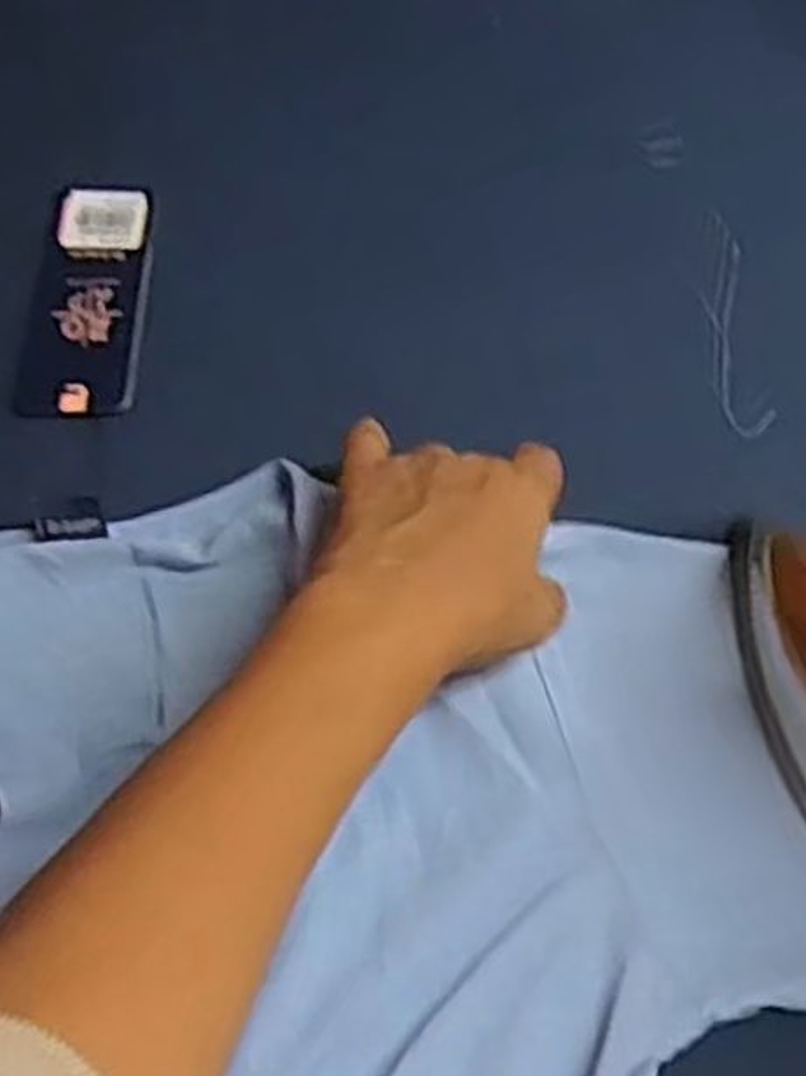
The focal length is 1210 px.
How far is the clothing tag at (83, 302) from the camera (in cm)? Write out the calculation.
Opposite edges: (104, 186), (70, 419)
Physical span ≈ 10.1 cm
Apparent span = √((104 − 70)² + (419 − 186)²) = 235 px
Distance from the camera = focal length × physical span ÷ apparent span = 1210 × 10.1 ÷ 235 = 52.0 cm
